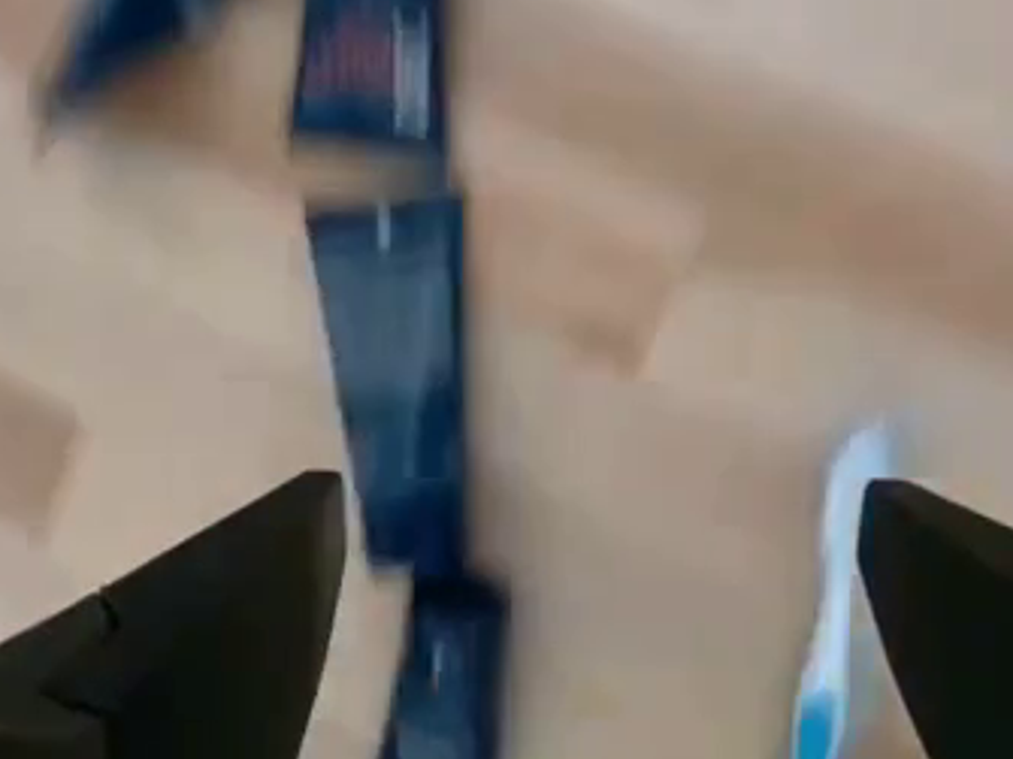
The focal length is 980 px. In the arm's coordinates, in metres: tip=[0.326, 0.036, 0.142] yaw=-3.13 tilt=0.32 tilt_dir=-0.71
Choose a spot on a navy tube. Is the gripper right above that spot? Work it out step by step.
Navy tube: at (397, 376)
Spot straight below the gripper: (693, 333)
Gap right in the picture: about -0.075 m
Gap up in the picture: about -0.011 m
Picture right, in the arm's axes = (cos(yaw), sin(yaw)) = (cos(-3.13), sin(-3.13)) = (-1.000, -0.012)
Picture up, in the arm's axes = (-sin(yaw), cos(yaw)) = (0.012, -1.000)
Move = gap right * picture right + gap up * picture up = -0.075 * (-1.000, -0.012) + (-0.011) * (0.012, -1.000) = (0.075, 0.012) m
Target = tip + move = (0.326, 0.036) + (0.075, 0.012) = (0.401, 0.048) m
Length of the move = sqrt(0.075^2 + 0.012^2) = 0.076 m
Lined up (within 0.02 m)? 0.076 >= 0.02, so no
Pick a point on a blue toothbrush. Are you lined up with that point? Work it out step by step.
Blue toothbrush: at (830, 648)
Spot straight below the gripper: (693, 333)
Gap right in the picture: about 0.039 m
Gap up in the picture: about -0.081 m
Picture right, in the arm's axes = (cos(yaw), sin(yaw)) = (cos(-3.13), sin(-3.13)) = (-1.000, -0.012)
Picture up, in the arm's axes = (-sin(yaw), cos(yaw)) = (0.012, -1.000)
Move = gap right * picture right + gap up * picture up = 0.039 * (-1.000, -0.012) + (-0.081) * (0.012, -1.000) = (-0.040, 0.081) m
Target = tip + move = (0.326, 0.036) + (-0.040, 0.081) = (0.286, 0.117) m
Length of the move = sqrt((-0.040)^2 + 0.081^2) = 0.090 m
Lined up (within 0.02 m)? 0.090 >= 0.02, so no
